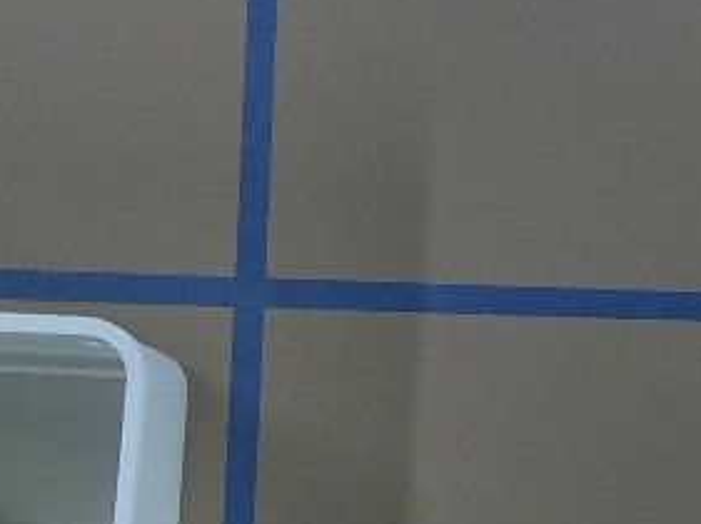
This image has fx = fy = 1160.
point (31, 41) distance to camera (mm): 407
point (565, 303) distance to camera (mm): 388
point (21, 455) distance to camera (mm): 396
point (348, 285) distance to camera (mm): 394
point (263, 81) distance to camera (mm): 401
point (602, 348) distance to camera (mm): 386
